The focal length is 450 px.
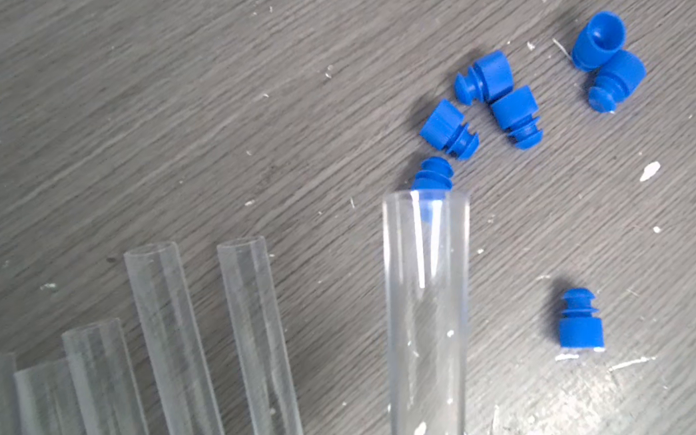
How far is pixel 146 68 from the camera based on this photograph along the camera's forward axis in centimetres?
17.6

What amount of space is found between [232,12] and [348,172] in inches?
2.80

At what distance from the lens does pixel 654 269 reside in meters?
0.17

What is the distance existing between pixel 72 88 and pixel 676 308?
0.791 ft

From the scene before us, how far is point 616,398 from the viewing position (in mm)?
158

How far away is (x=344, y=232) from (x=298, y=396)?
5.7 centimetres

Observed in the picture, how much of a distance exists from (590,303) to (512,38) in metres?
0.10

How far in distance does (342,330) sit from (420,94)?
89mm

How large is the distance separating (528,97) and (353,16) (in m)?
0.07

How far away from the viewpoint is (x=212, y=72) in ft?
0.58

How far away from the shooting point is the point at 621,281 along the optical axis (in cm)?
16.4

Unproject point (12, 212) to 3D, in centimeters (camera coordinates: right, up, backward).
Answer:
(-11.0, 0.1, -16.8)

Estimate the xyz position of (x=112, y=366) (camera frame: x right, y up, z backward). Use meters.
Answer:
(-0.077, -0.047, -0.160)

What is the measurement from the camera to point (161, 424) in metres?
0.16

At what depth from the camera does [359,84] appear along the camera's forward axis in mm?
176

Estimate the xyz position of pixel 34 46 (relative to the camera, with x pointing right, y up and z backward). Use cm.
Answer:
(-10.8, 5.5, -17.8)

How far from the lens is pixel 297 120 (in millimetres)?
173

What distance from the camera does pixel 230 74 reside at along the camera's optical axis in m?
0.18
